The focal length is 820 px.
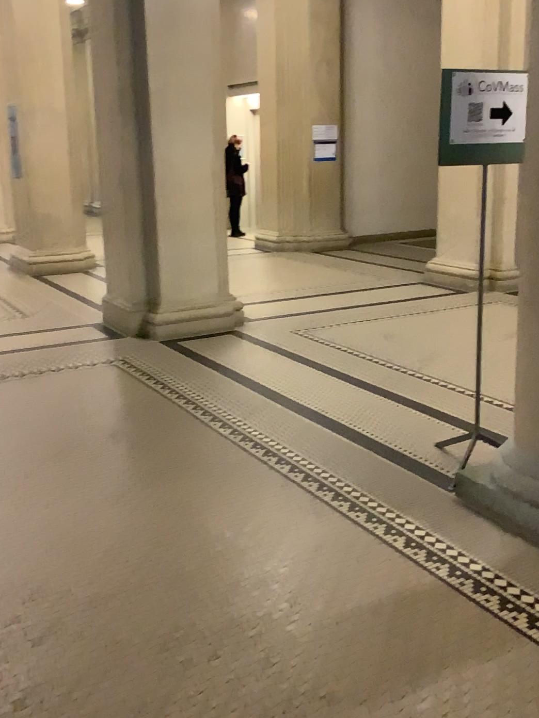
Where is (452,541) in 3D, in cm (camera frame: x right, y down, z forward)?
(70, 70, 319)

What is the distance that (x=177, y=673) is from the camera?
2.48 m

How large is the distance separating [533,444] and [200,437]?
1792 mm

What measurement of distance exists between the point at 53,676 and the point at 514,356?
6.68 ft

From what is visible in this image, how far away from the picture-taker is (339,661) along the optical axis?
251 cm

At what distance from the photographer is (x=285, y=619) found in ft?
8.96

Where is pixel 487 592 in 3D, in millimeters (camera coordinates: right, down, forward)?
(741, 791, 2841)

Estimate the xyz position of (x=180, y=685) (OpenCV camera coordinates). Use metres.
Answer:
(-0.25, 0.93, 2.42)

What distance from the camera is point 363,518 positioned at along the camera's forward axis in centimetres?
342

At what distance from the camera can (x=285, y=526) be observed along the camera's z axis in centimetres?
337

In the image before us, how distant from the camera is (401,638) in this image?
2611 mm

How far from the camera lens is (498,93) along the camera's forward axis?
3460 mm

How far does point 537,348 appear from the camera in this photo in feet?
10.5

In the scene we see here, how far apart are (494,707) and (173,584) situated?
1168mm

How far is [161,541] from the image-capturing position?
326 cm
